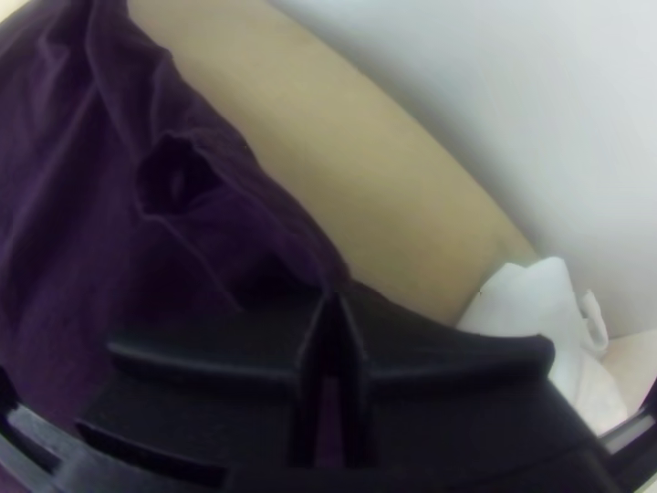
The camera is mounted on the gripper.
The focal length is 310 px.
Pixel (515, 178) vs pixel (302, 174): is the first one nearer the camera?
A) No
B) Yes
A
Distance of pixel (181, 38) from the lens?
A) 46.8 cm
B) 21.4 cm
B
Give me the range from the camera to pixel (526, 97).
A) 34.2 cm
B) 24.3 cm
A
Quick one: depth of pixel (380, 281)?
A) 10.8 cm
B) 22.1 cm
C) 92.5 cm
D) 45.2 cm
B
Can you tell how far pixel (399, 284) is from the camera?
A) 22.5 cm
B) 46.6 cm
A
